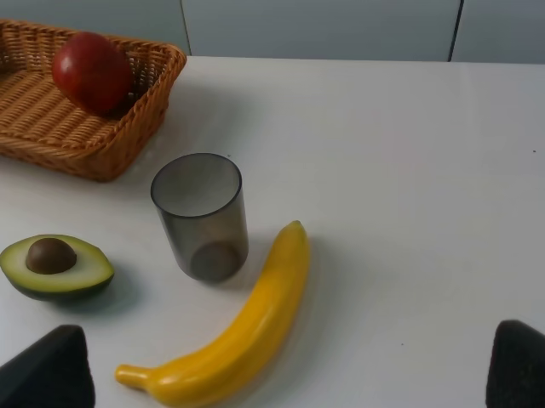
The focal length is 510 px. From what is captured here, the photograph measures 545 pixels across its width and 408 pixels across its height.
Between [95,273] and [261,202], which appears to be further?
[261,202]

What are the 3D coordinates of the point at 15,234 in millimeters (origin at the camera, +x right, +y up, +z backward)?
(-238, -24, -482)

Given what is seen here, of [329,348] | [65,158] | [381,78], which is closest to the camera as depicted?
[329,348]

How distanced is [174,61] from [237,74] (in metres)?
0.106

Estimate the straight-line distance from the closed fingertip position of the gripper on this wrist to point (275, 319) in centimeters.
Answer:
24.7

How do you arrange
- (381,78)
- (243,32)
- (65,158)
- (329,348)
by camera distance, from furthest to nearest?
(243,32) > (381,78) > (65,158) > (329,348)

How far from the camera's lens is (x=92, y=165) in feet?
1.609

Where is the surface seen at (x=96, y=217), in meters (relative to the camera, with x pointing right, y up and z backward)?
(-0.166, -0.009, -0.489)

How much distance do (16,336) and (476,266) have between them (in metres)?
0.375

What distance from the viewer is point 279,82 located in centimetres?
61.5

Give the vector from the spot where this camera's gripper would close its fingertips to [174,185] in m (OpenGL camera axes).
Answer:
(-0.075, 0.047, -0.252)

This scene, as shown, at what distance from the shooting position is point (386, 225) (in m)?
0.462

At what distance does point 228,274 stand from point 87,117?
27.2cm

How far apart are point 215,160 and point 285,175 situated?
13.8 centimetres

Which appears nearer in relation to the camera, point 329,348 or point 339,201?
point 329,348

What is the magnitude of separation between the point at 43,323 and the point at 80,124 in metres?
0.240

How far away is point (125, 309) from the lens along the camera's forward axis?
0.419 m

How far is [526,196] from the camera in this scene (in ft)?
1.548

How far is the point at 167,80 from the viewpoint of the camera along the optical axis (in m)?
0.537

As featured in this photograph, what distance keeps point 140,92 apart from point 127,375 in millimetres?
347

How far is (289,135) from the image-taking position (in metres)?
0.551

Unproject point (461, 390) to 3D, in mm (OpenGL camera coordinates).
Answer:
(132, -127, -360)

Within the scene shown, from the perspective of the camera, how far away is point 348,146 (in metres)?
0.533

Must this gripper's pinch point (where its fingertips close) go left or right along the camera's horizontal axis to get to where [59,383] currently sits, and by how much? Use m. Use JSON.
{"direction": "left", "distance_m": 0.047}

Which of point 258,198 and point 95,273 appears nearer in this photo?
point 95,273

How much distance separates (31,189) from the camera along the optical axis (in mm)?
520

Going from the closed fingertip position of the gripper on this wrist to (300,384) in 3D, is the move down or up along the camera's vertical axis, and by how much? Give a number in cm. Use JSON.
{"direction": "down", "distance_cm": 9.6}
